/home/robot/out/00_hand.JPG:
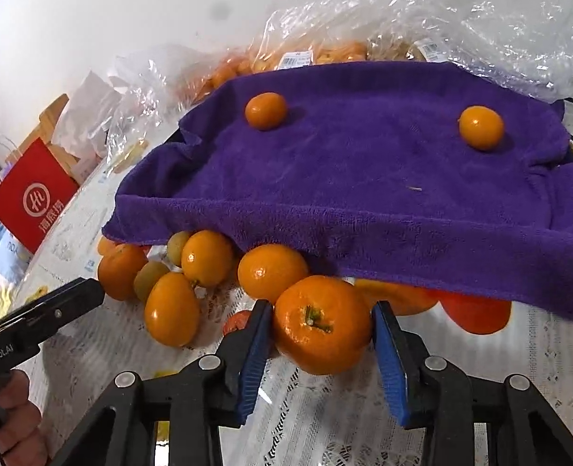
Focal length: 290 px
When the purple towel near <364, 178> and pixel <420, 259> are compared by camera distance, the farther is the purple towel near <364, 178>.
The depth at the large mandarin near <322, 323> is 10 cm.
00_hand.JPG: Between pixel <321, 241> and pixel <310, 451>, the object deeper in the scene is pixel <321, 241>.
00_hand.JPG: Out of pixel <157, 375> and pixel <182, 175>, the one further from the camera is pixel <182, 175>.
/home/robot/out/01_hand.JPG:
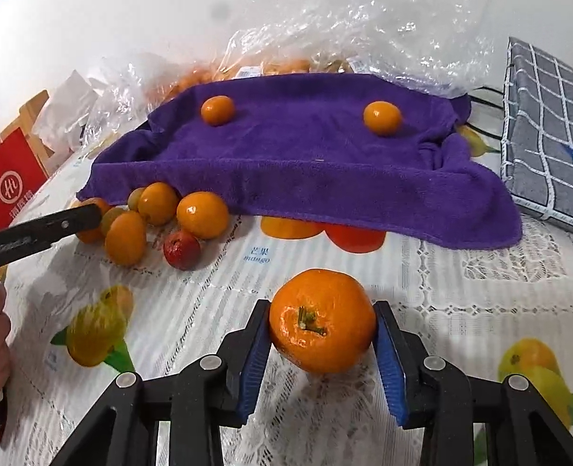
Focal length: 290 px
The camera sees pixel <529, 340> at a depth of 10 cm.
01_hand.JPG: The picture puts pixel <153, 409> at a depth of 7 cm.
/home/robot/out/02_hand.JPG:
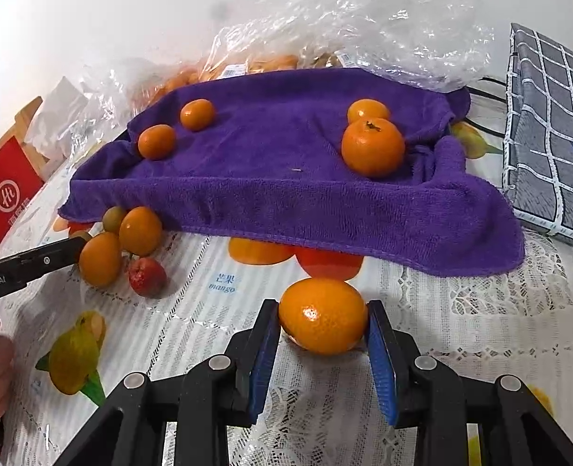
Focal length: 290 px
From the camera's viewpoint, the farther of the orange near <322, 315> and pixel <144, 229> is pixel <144, 229>.
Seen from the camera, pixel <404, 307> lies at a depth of 13 cm.
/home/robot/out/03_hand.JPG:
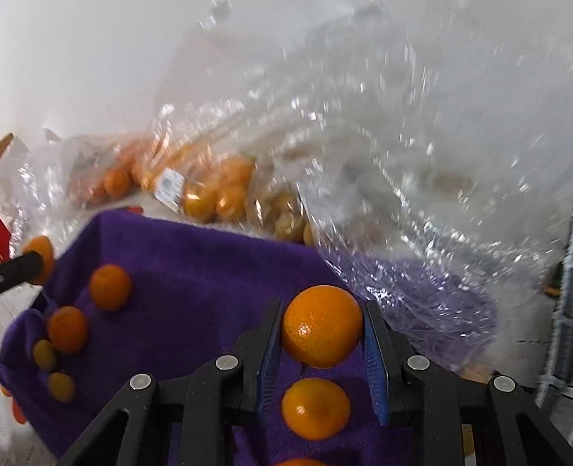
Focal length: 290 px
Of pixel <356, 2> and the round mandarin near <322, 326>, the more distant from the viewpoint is pixel <356, 2>.
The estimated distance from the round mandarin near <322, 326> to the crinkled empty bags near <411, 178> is 12 cm.
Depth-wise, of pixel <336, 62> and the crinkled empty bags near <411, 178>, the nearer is the crinkled empty bags near <411, 178>.
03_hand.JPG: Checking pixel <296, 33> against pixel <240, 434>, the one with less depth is pixel <240, 434>.
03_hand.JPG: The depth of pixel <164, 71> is 32 cm.
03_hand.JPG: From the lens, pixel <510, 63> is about 18 cm away.
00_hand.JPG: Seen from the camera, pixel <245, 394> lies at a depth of 7 cm.
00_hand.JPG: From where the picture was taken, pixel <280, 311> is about 11 cm away.
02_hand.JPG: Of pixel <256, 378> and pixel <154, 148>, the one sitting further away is pixel <154, 148>.
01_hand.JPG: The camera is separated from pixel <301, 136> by 26 cm.
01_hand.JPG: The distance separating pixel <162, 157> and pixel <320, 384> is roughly 27 cm.
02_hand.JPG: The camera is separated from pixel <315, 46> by 33 cm.
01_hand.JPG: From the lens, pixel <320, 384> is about 11 cm away.
